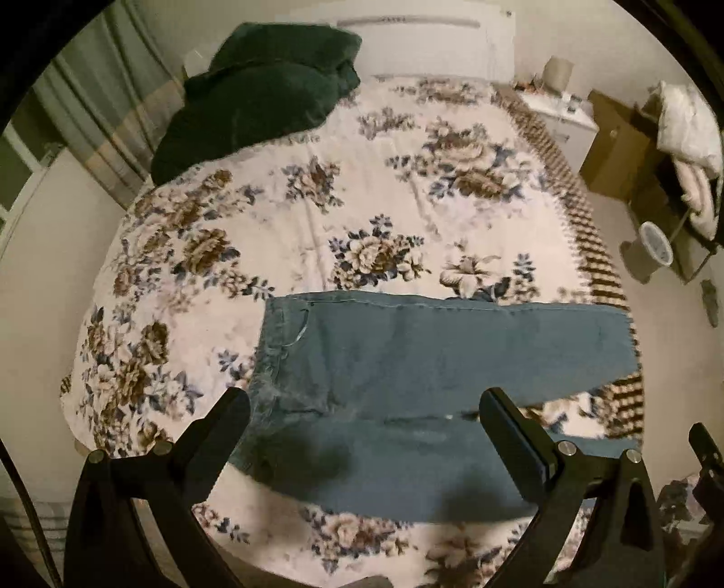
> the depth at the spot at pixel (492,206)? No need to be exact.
The camera is 60 centimeters from the spot at pixel (492,206).
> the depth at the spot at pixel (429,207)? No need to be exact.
The camera is 62 centimeters from the spot at pixel (429,207).
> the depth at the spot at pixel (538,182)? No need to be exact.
The camera is 62 centimeters from the spot at pixel (538,182).
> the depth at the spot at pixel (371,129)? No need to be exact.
The camera is 79 centimeters from the spot at pixel (371,129).
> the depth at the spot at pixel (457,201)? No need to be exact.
The camera is 62 centimeters from the spot at pixel (457,201).
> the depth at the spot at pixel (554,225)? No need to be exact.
The camera is 56 centimeters from the spot at pixel (554,225).
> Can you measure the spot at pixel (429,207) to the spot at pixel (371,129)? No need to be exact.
Approximately 41 centimeters.
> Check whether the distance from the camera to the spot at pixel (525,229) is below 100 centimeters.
Yes.
